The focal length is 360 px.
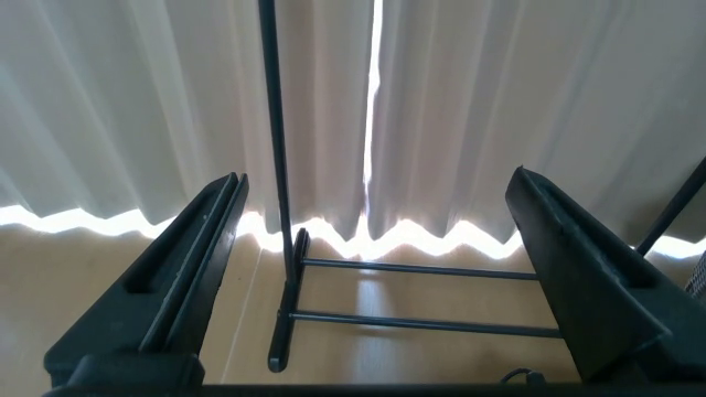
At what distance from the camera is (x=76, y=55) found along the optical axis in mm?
745

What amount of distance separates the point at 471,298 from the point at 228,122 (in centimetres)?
73.3

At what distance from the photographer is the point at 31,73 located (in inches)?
30.69

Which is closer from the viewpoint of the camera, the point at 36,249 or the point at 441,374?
the point at 441,374

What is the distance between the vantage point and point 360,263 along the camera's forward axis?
3.166 ft

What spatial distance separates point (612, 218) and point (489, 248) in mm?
322

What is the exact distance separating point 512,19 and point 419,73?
0.623 feet

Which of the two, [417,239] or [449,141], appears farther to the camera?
[417,239]

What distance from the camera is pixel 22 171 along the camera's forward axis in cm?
96.7

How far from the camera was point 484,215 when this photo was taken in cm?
96.1

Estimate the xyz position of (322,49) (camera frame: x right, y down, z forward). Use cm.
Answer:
(-5.2, -30.4, 73.1)

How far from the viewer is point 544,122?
30.17 inches

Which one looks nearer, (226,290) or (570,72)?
(570,72)

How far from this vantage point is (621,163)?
823mm

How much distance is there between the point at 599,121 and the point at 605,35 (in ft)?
0.624

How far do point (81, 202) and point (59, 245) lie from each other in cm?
13.3

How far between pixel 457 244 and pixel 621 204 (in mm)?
420

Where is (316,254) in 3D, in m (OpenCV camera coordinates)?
(-0.090, 0.156, 0.997)

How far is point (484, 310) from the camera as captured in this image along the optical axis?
876mm

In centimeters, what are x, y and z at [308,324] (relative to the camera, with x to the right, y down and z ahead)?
(-9.4, 30.0, 84.3)

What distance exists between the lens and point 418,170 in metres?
0.897
